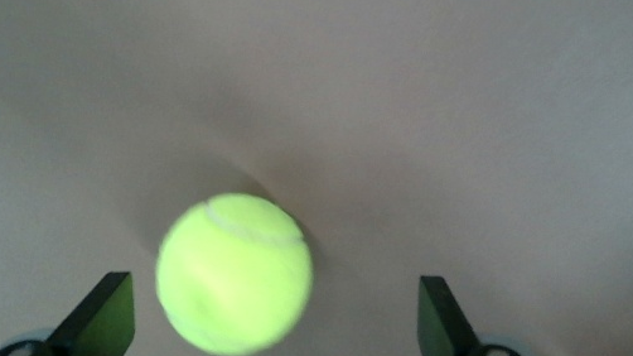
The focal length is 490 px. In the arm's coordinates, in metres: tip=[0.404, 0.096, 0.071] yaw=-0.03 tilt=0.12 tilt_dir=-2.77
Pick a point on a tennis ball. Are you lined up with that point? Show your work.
Tennis ball: pixel (235, 261)
Where the gripper would land: (298, 228)
Gap right in the picture ≈ -0.022 m
Gap up in the picture ≈ -0.003 m
Picture right, in the arm's axes = (cos(yaw), sin(yaw)) = (cos(-0.03), sin(-0.03)) = (1.000, -0.030)
Picture up, in the arm's axes = (-sin(yaw), cos(yaw)) = (0.030, 1.000)
Move = gap right × picture right + gap up × picture up = -0.022 × (1.000, -0.030) + (-0.003) × (0.030, 1.000) = (-0.022, -0.002) m
New position = tip + move = (0.404, 0.096) + (-0.022, -0.002) = (0.382, 0.094) m
Length of the move = √((-0.022)² + (-0.002)²) = 0.022 m
Lined up (within 0.02 m)? 0.022 ≥ 0.02, so no
